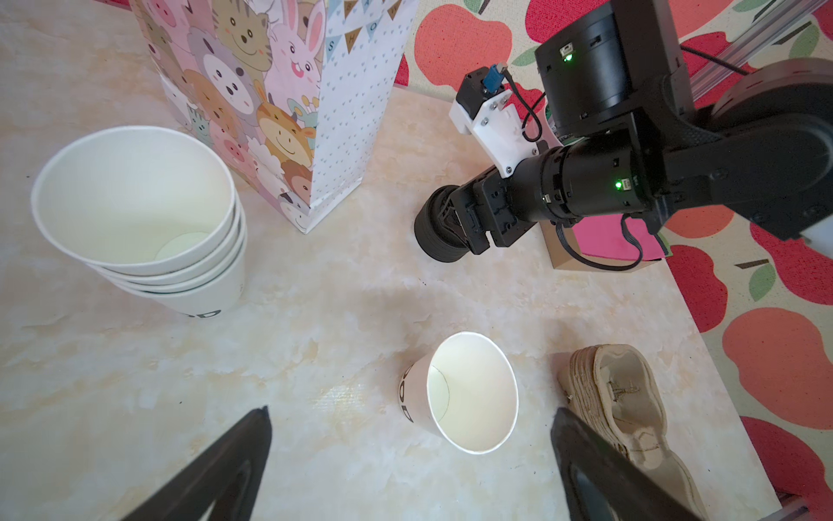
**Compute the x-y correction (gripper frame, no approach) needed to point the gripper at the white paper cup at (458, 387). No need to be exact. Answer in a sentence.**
It's 5 cm right and 18 cm down.

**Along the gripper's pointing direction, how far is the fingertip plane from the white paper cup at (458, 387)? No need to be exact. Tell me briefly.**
Roughly 17 cm.

